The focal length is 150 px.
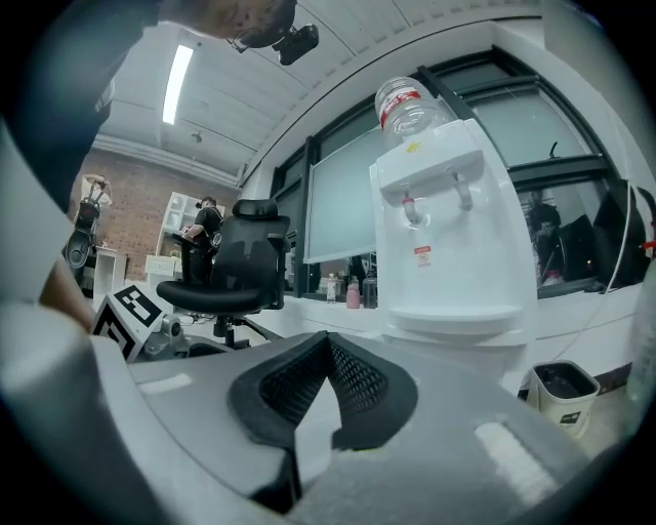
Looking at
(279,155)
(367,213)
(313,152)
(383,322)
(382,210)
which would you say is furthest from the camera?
(279,155)

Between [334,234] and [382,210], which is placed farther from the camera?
[334,234]

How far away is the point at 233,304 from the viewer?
1.545 ft

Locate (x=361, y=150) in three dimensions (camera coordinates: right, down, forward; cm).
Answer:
(30.7, -101.9, 129.0)

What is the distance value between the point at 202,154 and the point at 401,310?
3.67 meters

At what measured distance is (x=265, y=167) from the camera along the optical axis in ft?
7.54

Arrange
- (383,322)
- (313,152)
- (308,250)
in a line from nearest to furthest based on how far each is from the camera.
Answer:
(383,322) < (308,250) < (313,152)

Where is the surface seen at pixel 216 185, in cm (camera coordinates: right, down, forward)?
(-222.4, -143.5, 252.4)

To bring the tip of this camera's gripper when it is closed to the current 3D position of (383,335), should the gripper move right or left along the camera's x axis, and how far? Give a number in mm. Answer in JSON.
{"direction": "right", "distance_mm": 126}

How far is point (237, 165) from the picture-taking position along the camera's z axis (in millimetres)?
2555

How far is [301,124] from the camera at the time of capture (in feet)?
5.44

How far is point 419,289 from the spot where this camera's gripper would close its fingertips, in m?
0.26

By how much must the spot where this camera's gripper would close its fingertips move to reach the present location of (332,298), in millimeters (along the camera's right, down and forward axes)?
(33, 241, 971)

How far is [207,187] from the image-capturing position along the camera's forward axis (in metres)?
2.38

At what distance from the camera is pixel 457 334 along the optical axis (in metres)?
0.19

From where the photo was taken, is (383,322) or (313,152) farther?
(313,152)

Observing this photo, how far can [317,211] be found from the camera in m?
1.57

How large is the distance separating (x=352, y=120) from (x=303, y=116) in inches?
23.85

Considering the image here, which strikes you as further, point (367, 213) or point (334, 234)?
point (334, 234)

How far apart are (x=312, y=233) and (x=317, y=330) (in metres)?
0.98

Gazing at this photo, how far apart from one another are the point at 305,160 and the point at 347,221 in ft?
3.64

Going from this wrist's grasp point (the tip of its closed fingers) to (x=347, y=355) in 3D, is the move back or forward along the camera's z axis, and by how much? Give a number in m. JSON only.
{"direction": "back", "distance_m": 0.029}

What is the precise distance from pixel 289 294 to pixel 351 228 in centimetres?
95.5

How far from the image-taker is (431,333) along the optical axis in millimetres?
226

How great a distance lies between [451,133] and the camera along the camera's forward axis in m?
0.22

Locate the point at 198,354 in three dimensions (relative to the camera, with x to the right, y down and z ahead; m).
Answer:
(-0.177, 0.131, 0.152)

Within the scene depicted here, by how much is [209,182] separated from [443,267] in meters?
3.65
